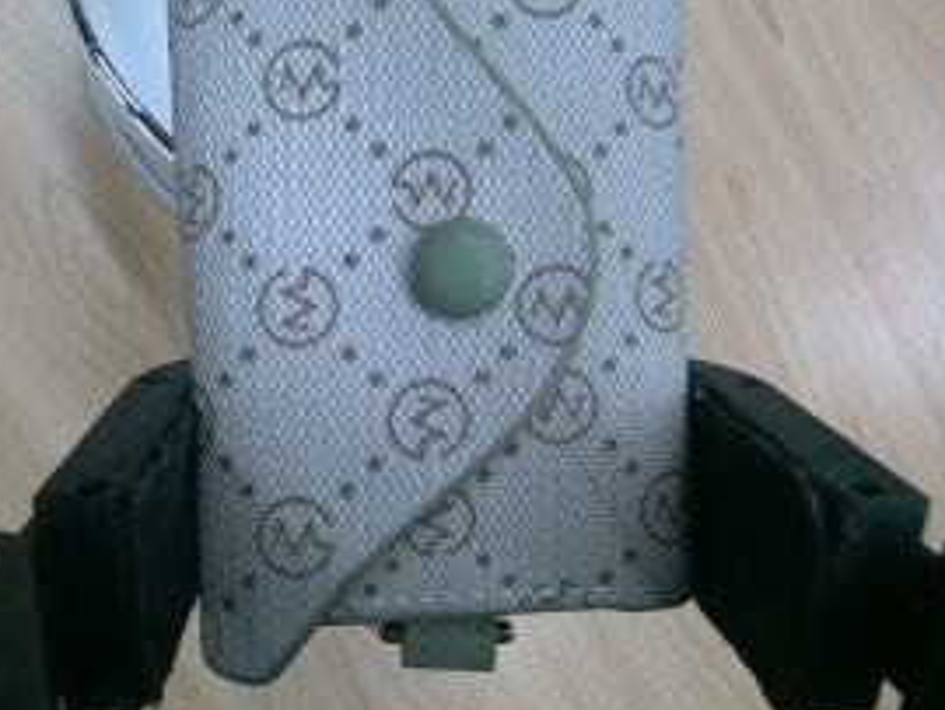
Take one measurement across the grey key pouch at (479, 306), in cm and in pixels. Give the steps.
Real span ≈ 5.5 cm
Edges: (191, 311), (681, 303)
Apparent span = √((681 - 191)² + (311 - 303)²) = 490 px
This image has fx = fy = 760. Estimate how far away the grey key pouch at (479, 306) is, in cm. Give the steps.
Distance = focal length · real span / apparent span = 760 · 5.5 / 490 = 8.5 cm
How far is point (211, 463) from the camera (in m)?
0.084
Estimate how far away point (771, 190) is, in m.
0.307
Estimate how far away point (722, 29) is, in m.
0.302
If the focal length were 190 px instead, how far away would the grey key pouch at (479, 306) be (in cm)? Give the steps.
Distance = focal length · real span / apparent span = 190 · 5.5 / 490 = 2.1 cm
